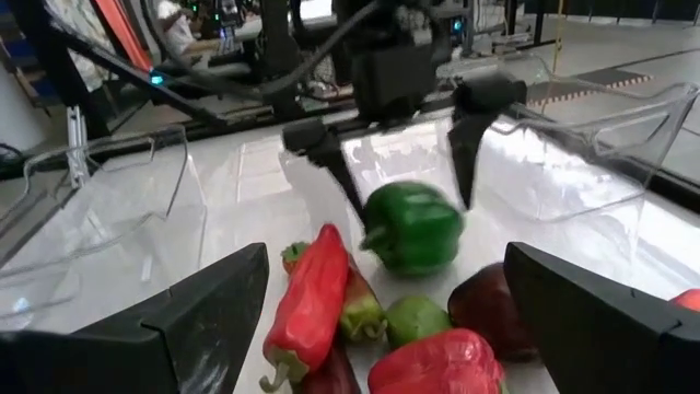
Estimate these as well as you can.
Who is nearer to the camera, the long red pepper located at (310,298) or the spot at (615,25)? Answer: The long red pepper located at (310,298).
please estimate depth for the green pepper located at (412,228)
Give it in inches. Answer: 11.0 inches.
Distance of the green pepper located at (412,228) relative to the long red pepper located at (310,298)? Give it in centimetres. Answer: 9.8 centimetres.
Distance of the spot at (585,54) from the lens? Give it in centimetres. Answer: 375.3 centimetres.
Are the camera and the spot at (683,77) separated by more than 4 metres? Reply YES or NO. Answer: NO.
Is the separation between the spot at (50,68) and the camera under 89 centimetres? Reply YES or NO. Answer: YES.
